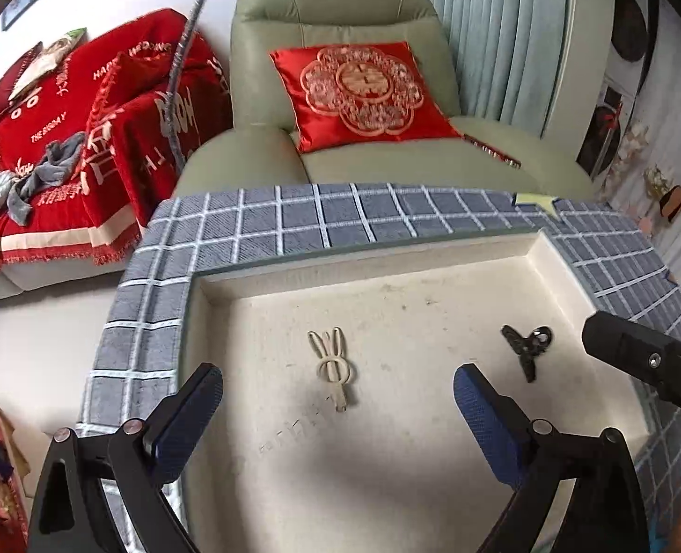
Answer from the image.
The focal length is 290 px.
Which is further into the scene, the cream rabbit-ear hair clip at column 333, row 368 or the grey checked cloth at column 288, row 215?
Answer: the grey checked cloth
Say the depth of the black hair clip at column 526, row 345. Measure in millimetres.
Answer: roughly 159 mm
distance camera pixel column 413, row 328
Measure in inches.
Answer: roughly 7.3 in
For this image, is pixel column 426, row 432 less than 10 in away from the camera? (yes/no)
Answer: yes
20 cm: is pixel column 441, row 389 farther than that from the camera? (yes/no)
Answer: no
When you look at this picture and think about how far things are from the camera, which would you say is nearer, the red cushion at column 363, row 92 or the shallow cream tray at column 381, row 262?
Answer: the shallow cream tray
